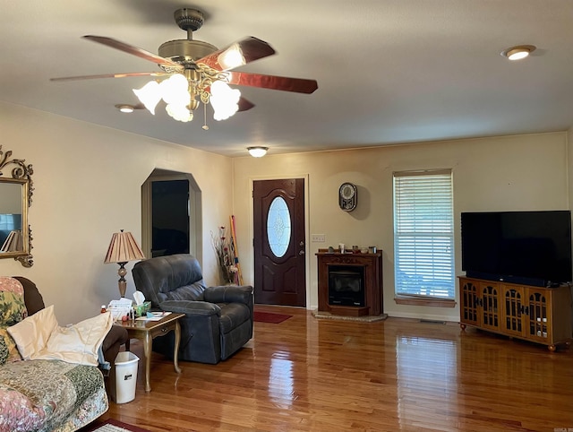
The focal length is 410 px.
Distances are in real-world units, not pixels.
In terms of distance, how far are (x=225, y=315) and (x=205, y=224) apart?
228 cm

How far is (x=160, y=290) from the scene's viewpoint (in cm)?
409

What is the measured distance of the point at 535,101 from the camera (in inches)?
144

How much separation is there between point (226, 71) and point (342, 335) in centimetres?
370

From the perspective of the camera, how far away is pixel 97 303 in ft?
13.9

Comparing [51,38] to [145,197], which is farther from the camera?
[145,197]

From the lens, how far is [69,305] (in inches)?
155

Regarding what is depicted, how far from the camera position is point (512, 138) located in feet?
17.1

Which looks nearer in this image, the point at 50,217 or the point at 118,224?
the point at 50,217

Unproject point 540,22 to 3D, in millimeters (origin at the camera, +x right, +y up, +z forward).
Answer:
(1313, 998, 2145)

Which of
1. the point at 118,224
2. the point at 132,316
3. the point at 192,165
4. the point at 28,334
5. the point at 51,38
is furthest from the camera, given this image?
the point at 192,165

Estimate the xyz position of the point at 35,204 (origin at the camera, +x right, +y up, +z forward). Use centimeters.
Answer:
(-222, 10, 367)

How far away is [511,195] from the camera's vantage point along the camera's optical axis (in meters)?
5.22

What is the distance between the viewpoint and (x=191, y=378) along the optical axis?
11.8 feet

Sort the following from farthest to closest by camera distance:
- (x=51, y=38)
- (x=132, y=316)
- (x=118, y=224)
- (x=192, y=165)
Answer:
(x=192, y=165), (x=118, y=224), (x=132, y=316), (x=51, y=38)

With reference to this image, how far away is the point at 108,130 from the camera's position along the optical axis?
14.5ft

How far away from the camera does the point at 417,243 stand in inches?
226

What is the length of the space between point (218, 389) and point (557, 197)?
447 cm

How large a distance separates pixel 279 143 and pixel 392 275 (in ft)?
7.97

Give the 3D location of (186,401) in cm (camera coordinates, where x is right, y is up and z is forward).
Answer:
(-76, -141, 316)

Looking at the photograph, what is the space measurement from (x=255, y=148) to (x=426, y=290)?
3.04m

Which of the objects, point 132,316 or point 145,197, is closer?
point 132,316

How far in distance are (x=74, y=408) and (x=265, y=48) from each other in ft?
7.90
